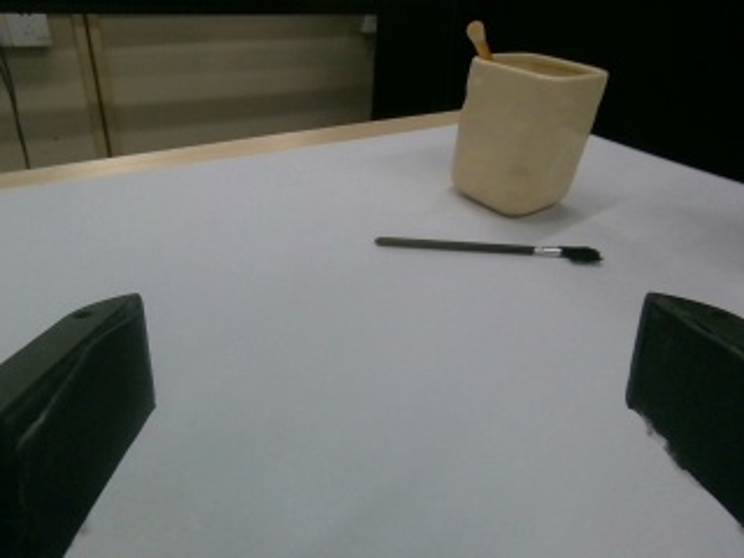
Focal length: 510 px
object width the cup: 9.8 cm
